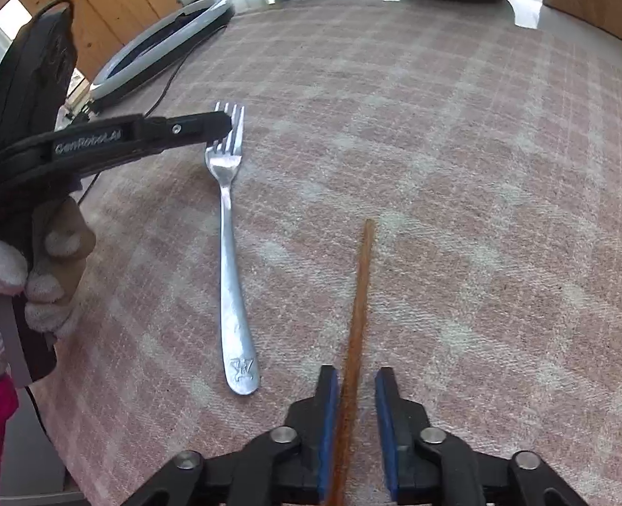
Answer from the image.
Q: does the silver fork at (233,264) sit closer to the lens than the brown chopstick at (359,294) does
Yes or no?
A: No.
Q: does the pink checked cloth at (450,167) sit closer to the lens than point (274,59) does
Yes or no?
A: Yes.
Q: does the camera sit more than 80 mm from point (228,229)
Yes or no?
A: Yes.
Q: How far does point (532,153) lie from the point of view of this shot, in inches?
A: 5.5 in.
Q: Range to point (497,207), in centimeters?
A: 13.5 cm.
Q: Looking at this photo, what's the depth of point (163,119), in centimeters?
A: 15.4 cm.
